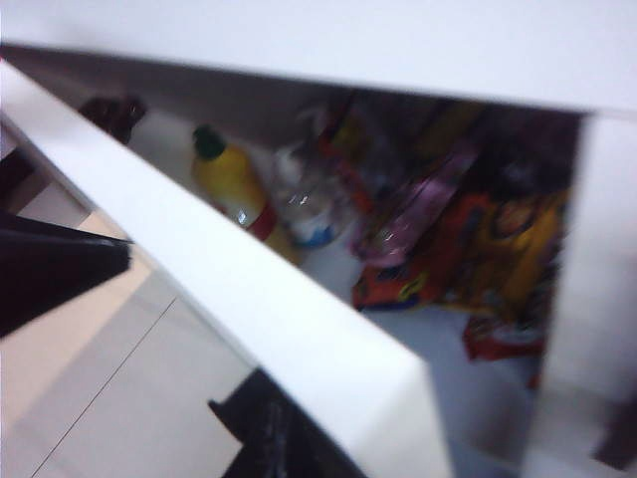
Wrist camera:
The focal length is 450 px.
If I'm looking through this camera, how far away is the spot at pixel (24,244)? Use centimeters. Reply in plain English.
In camera coordinates, the spot at pixel (24,244) has a depth of 16.6 cm.
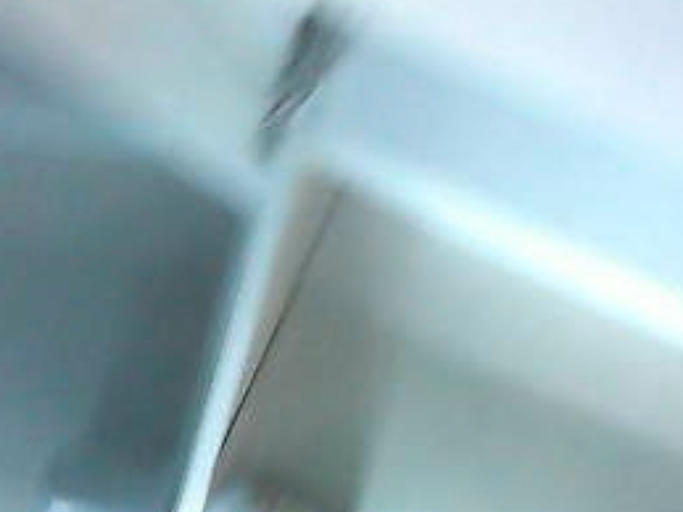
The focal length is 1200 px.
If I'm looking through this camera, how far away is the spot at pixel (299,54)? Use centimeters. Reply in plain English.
In camera coordinates, the spot at pixel (299,54) has a depth of 77.9 cm.
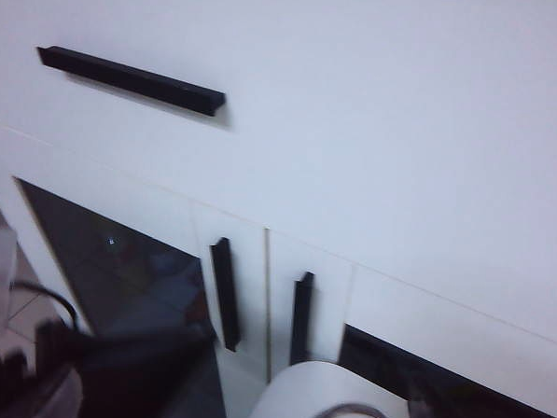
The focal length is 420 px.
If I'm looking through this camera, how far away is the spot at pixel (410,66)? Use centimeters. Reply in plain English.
In camera coordinates, the spot at pixel (410,66) has a depth of 19.0 cm.
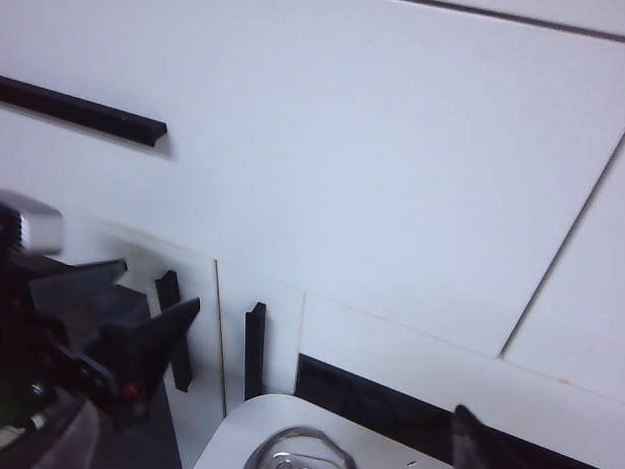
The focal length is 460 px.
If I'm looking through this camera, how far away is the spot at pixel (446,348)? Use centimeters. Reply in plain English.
In camera coordinates, the spot at pixel (446,348) has a depth of 29.2 cm.
